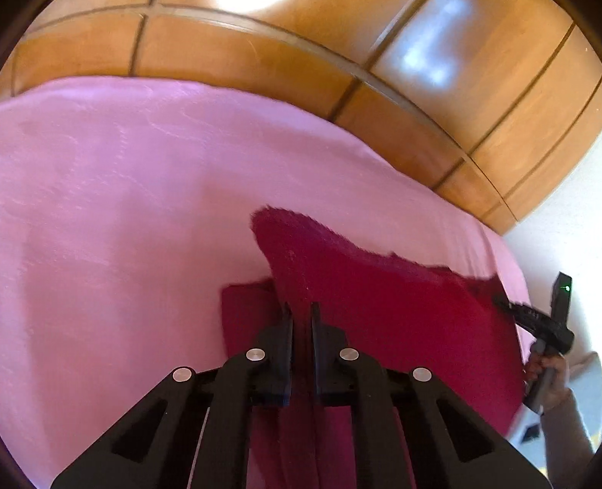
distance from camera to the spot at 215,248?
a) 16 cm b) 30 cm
a)

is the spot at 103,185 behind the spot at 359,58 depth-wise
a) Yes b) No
b)

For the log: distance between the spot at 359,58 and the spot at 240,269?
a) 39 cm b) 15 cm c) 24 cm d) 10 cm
a)

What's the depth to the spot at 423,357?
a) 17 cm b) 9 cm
a)

